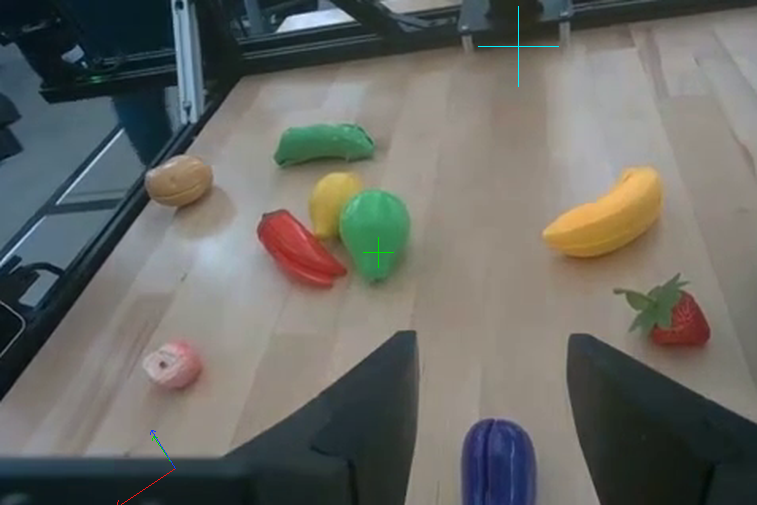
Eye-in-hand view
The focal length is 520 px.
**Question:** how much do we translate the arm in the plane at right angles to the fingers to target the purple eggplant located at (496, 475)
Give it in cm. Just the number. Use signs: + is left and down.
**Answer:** [-1.1, 9.9]

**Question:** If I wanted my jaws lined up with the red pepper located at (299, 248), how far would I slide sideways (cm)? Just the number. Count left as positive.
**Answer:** 11.6

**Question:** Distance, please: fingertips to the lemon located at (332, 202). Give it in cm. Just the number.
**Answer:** 29.2

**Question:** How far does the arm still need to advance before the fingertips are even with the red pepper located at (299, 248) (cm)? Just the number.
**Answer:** 25.9

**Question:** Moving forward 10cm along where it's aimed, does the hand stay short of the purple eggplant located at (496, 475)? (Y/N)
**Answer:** N.

